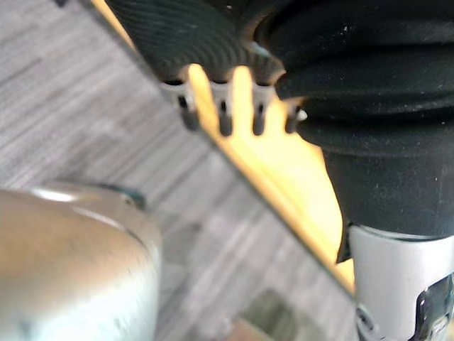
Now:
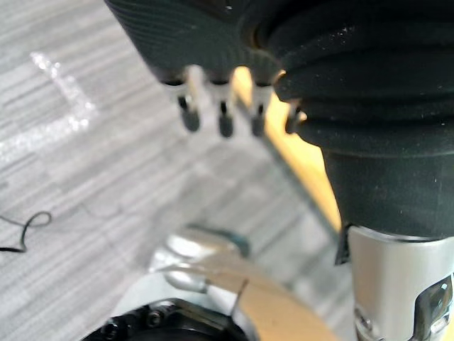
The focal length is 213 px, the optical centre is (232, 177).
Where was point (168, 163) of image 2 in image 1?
[10, 103]
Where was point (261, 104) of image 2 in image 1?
on the gripper
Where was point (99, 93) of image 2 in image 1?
out of view
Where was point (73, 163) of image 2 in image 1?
out of view
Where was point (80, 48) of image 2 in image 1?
out of view
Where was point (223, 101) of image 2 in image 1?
on the gripper
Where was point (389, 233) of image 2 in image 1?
on the gripper
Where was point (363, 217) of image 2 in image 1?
on the gripper
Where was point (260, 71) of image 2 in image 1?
on the gripper
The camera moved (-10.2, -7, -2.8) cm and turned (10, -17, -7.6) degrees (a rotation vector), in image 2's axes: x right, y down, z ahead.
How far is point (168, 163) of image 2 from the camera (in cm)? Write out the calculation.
Same point in image 1: (10, 103)
Lens distortion: small
With the camera's turn undone = (10, 103) rotated by (-10, 17, 7.6) degrees = (125, 135)
Disparity in x = 125 − 168 = -43 px
Pixels from centre = 125 − 232 = -107 px
Depth = (focal length × move right − pixels from centre × move ahead) / disparity = (213 × (-10.2) − (-107) × (-2.8)) / (-43) = (-2172.6 − 299.6) / (-43) = -2472.2 / (-43) = 57.5 cm
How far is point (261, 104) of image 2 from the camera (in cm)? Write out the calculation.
Same point in image 1: it moves with the camera, so can't triangulate
Depth ≈ 14.6 cm
